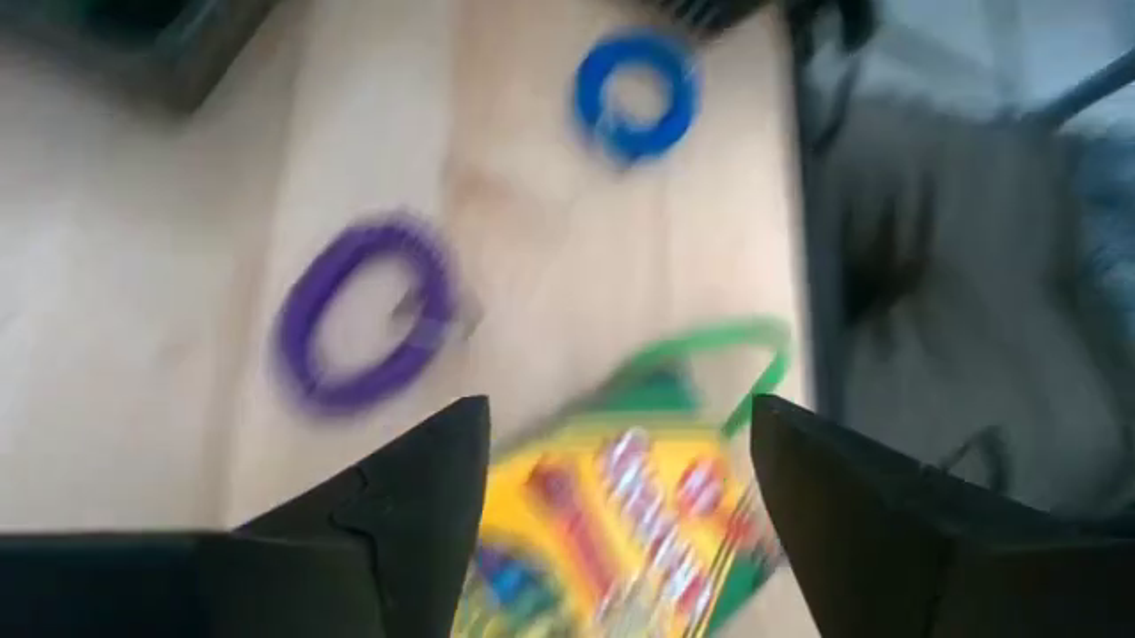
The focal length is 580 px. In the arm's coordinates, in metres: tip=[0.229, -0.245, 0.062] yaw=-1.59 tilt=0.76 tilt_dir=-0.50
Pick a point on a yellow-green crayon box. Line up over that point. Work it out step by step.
Yellow-green crayon box: pixel (610, 514)
Where the gripper would land: (536, 448)
Error right in the picture ≈ 0.021 m
Error up in the picture ≈ -0.017 m
Picture right, in the arm's axes = (cos(yaw), sin(yaw)) = (cos(-1.59), sin(-1.59)) = (-0.019, -1.000)
Picture up, in the arm's axes = (-sin(yaw), cos(yaw)) = (1.000, -0.019)
Move = error right * picture right + error up * picture up = 0.021 * (-0.019, -1.000) + (-0.017) * (1.000, -0.019) = (-0.017, -0.021) m
Target = tip + move = (0.229, -0.245) + (-0.017, -0.021) = (0.212, -0.266) m
Distance to move = sqrt((-0.017)^2 + (-0.021)^2) = 0.027 m
Lined up before the move (within 0.02 m)? 0.027 >= 0.02, so no
